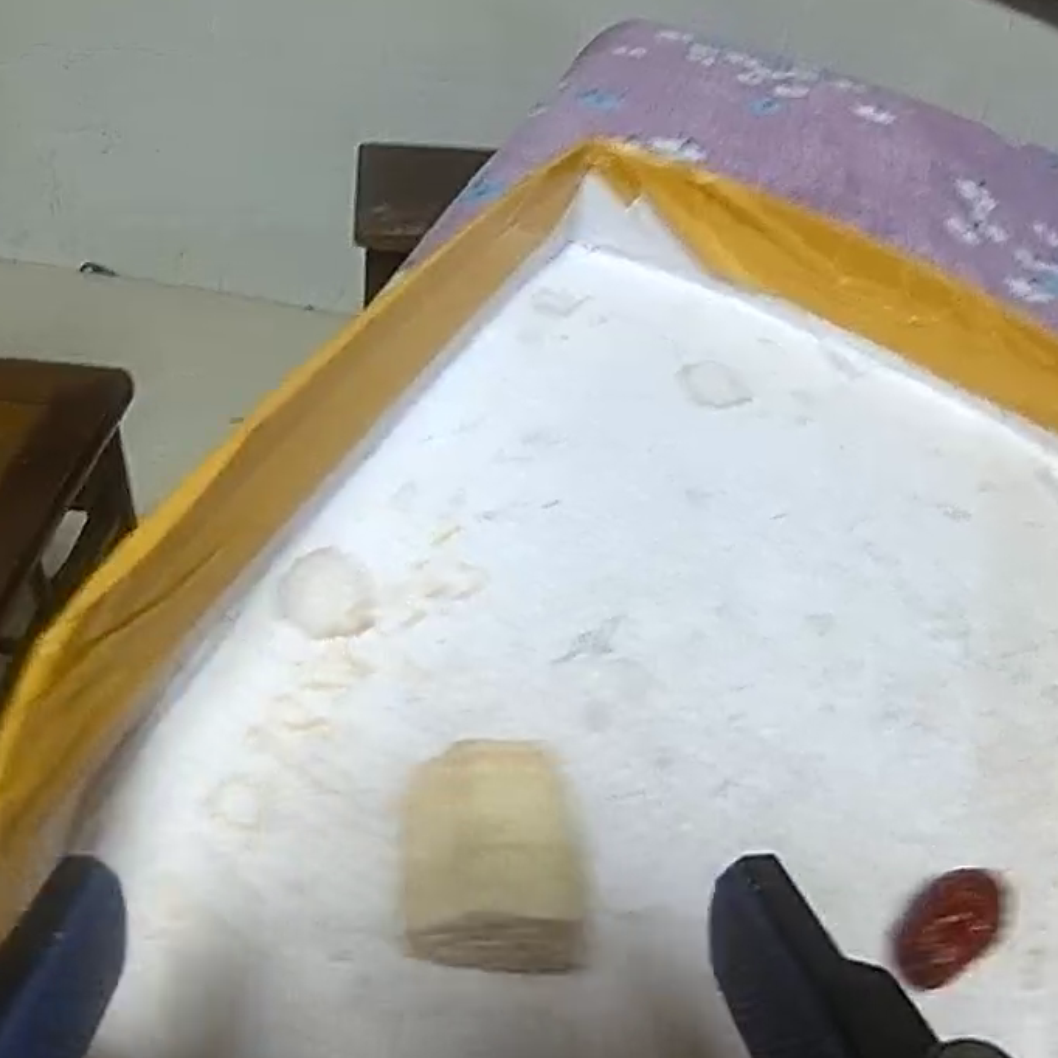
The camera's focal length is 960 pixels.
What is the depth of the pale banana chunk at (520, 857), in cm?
15.3
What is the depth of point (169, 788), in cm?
17.3
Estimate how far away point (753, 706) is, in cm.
20.0
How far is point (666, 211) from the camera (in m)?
0.300
